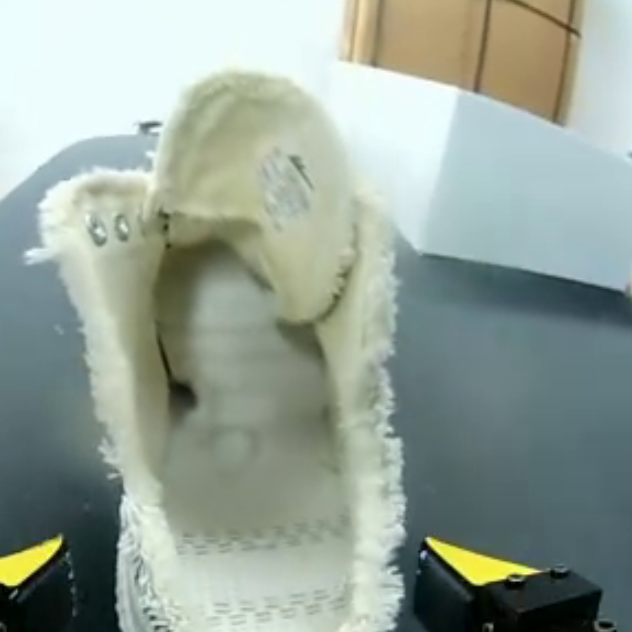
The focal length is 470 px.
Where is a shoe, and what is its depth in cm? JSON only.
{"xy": [243, 192], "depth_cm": 15.8}
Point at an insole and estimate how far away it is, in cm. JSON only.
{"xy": [254, 485], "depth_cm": 15.6}
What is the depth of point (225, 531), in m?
0.141
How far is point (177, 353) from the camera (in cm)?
18.9
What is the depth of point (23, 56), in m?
1.094
